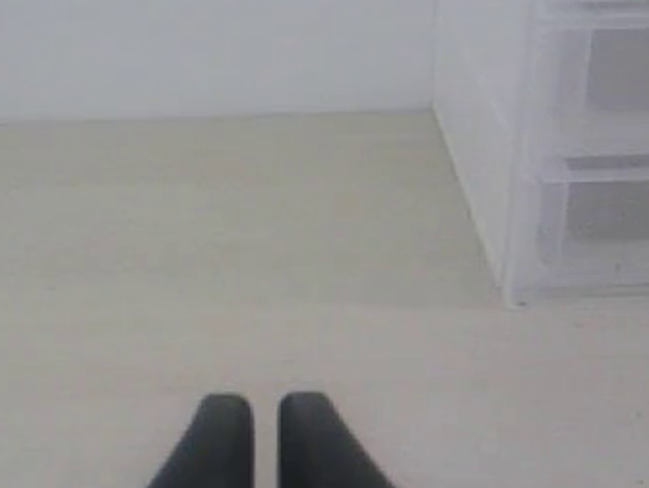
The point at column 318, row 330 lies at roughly 46 cm from the camera.
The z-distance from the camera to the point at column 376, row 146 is 64 cm.
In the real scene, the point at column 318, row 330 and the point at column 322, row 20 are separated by 27 cm, point to point.
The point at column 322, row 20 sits 65 cm from the camera.
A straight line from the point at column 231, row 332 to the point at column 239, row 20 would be 27 cm long.
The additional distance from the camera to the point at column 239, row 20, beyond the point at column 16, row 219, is 9 cm.
